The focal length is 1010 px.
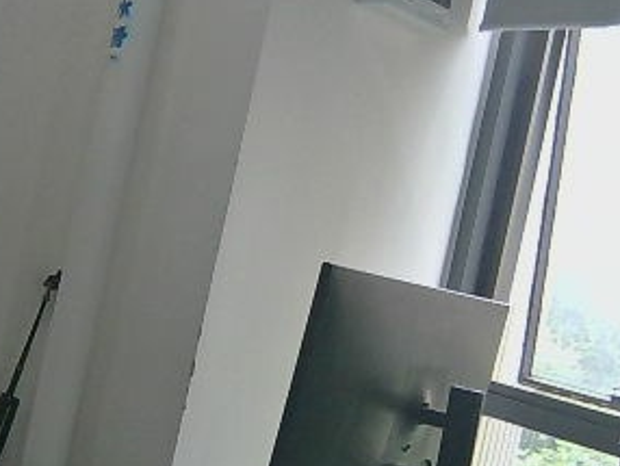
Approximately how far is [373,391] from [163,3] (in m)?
1.731

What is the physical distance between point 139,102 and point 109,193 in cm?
25.8

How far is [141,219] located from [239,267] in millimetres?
312

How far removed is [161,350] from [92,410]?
305mm

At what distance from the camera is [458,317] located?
4.543 feet

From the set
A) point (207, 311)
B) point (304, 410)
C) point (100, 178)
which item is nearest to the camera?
point (304, 410)

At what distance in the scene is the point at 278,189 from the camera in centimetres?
258.7

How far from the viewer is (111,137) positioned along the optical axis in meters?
2.672

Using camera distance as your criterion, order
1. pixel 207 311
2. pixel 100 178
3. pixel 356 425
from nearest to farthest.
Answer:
pixel 356 425 → pixel 207 311 → pixel 100 178

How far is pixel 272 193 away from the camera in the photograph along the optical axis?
8.451 ft

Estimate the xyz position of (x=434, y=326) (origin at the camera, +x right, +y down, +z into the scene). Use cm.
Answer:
(15.8, 12.0, 132.2)

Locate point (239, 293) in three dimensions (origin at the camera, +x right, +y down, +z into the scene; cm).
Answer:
(-17.8, 15.3, 254.3)

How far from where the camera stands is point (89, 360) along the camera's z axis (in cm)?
268.8

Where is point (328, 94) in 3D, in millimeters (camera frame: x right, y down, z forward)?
(46, -362, 2671)

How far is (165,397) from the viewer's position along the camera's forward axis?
8.211 ft

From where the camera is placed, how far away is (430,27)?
115.52 inches

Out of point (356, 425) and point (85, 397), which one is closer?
point (356, 425)

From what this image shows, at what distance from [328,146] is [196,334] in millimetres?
626

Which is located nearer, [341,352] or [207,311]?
[341,352]

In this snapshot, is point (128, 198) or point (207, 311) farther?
point (128, 198)

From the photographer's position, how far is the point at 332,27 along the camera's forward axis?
2.647 m

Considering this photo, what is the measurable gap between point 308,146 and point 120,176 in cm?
51.1

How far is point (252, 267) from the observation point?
256.3 cm
